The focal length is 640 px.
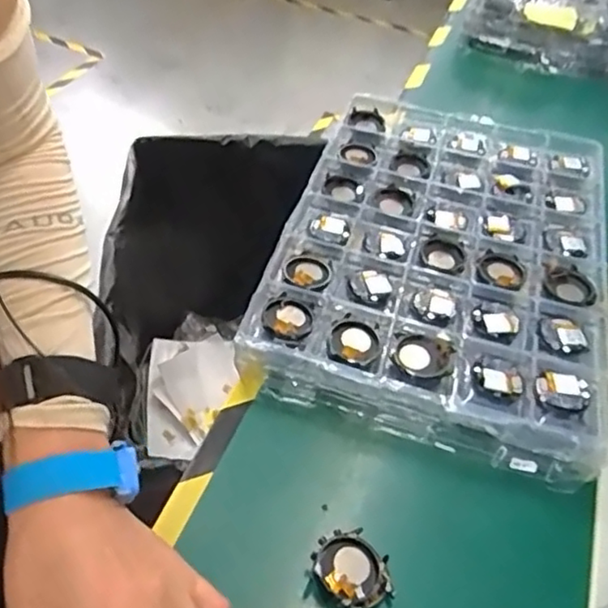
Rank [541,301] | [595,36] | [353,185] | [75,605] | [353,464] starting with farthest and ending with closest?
[595,36] → [353,185] → [541,301] → [353,464] → [75,605]

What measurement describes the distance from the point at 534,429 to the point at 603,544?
0.122 m

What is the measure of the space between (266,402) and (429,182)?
33.2 cm

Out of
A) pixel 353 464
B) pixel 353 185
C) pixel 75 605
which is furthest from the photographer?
pixel 353 185

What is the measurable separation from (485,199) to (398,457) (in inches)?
12.66

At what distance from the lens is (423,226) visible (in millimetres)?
664

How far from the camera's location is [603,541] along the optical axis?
52.8cm

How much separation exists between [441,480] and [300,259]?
0.239 m

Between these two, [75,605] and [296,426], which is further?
[296,426]

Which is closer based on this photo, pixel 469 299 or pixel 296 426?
pixel 296 426

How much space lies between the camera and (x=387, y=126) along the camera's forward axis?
78.6 cm

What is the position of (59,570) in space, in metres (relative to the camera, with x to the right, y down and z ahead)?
(-0.106, 0.116, 0.265)

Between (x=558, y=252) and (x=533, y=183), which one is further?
(x=533, y=183)

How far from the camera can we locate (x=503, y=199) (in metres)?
0.725

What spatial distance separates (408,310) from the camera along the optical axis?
584 mm

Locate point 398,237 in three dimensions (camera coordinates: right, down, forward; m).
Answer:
(0.094, -0.067, 0.662)

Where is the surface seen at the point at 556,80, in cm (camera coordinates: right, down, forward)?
(39.3, -35.0, 105.1)

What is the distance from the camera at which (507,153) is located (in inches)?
30.61

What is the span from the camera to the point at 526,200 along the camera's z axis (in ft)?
2.365

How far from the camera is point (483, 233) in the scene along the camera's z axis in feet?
2.187

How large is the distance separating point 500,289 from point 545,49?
610 millimetres

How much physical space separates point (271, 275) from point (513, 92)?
2.180ft

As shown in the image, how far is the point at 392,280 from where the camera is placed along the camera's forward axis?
611 mm
